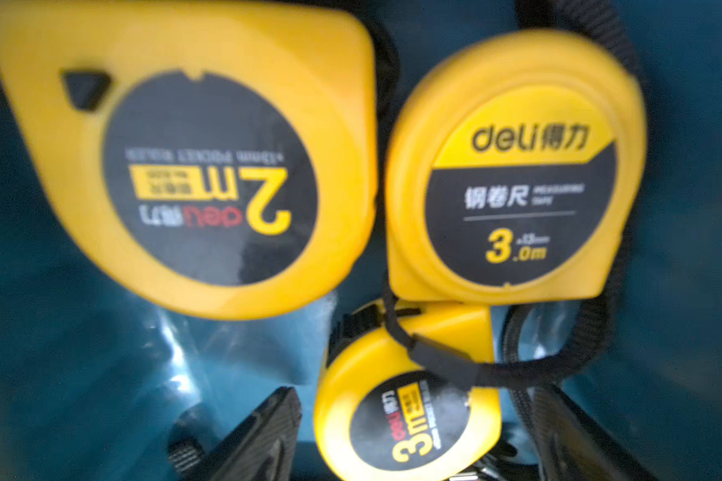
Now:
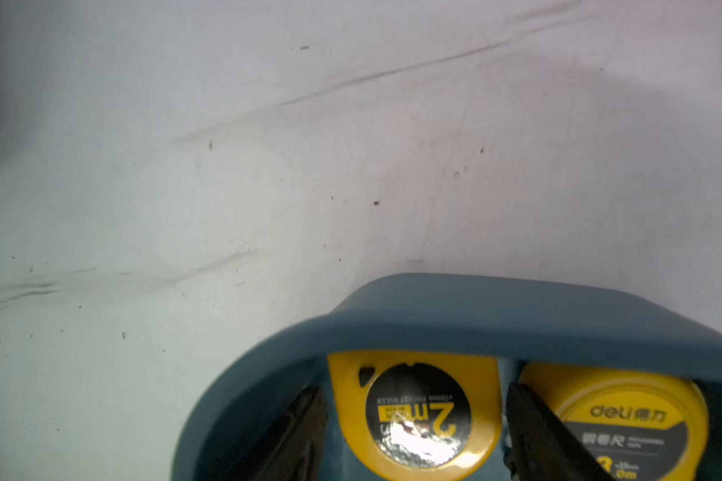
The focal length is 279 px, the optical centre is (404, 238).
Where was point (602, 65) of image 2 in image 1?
out of view
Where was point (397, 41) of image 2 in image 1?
out of view
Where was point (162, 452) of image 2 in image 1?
out of view
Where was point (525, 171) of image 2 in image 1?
out of view
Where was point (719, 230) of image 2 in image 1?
out of view
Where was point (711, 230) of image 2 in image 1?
out of view
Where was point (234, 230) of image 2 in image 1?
out of view
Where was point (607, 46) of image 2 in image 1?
out of view
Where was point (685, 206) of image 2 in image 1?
out of view
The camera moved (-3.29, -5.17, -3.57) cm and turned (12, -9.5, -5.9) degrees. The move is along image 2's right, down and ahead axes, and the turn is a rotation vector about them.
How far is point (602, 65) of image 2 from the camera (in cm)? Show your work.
In image 1: out of view, so can't triangulate
Estimated depth ≈ 8.9 cm
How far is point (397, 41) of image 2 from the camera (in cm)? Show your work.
In image 1: out of view, so can't triangulate
Estimated depth ≈ 9.3 cm
